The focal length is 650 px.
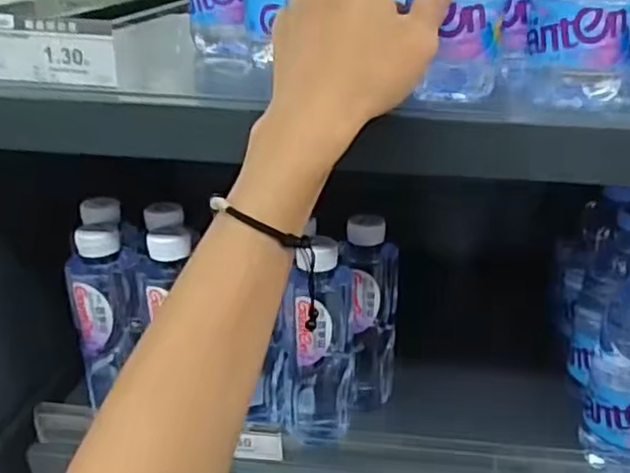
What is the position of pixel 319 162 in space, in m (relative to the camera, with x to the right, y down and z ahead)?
(0.003, -0.036, 0.320)

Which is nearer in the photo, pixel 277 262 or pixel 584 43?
pixel 277 262

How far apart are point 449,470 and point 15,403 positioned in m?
0.385

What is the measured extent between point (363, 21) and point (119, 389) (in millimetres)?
216

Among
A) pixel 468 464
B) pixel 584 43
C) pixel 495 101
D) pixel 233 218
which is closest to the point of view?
pixel 233 218

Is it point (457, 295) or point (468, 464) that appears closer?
point (468, 464)

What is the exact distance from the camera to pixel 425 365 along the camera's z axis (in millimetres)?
753

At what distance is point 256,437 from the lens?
0.537m

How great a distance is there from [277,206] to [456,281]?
0.524 metres

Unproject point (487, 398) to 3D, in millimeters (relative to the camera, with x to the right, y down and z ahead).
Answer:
(191, 179, 703)

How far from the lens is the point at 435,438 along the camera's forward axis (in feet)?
1.757

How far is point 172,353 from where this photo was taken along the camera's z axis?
0.311 m

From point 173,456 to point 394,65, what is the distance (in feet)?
0.715

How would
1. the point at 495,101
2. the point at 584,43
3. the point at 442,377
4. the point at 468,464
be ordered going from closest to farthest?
the point at 584,43 < the point at 495,101 < the point at 468,464 < the point at 442,377

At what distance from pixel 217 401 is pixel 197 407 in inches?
0.40

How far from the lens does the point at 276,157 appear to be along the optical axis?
1.033 ft

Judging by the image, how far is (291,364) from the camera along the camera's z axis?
54.1 cm

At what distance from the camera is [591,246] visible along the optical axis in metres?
0.587

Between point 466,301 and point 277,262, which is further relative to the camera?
point 466,301

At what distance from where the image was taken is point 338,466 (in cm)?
54.3

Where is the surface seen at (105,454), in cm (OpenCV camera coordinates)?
(-9.3, 9.8, 30.4)

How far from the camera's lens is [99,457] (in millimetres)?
305

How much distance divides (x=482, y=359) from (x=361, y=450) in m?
0.264
